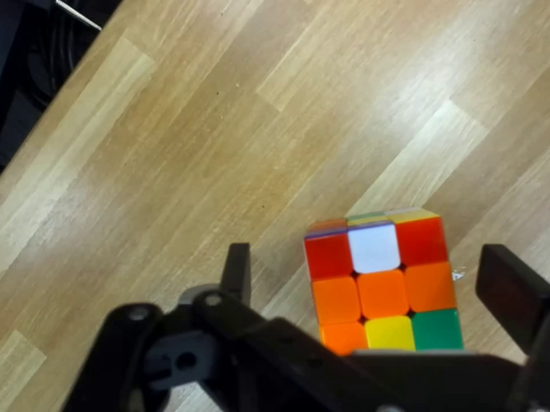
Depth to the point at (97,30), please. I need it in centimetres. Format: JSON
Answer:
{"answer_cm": 24.5}
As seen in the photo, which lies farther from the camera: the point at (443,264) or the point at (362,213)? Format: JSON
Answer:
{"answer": "point at (362,213)"}
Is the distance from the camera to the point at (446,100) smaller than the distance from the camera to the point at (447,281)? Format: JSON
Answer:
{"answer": false}
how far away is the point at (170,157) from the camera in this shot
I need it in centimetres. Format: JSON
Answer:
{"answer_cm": 23.0}
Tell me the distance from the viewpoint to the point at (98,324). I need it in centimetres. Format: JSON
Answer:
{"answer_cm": 24.2}
